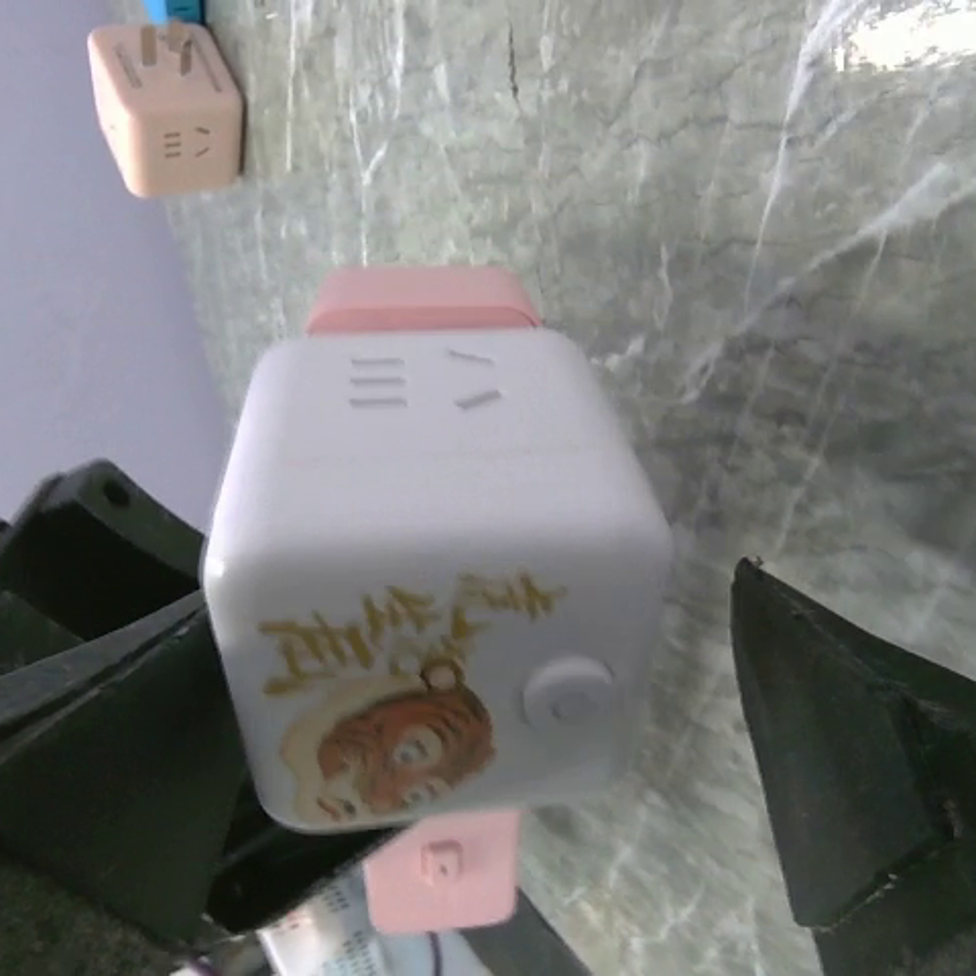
In image pixels, stepping by dx = x of the pink socket strip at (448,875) minus x of the plug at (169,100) moves you which way, right or left? Answer in JSON. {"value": "right"}
If a scanner read the photo column by column starting from the right, which would it reach first: the pink socket strip or the plug? Answer in JSON. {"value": "the pink socket strip"}
Which wording, closer to or farther from, turns 'the plug is ___ the lens than the pink socket strip' into an incorrect statement? Answer in JSON. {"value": "closer to"}
Sweeping your gaze down the frame from its upper edge, which would you notice first, the plug or the pink socket strip? Answer in JSON. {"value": "the plug"}
If the robot must leave behind whichever item appears nearer the bottom of the photo, which of the plug or the pink socket strip does it take? Answer in JSON. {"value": "the plug"}
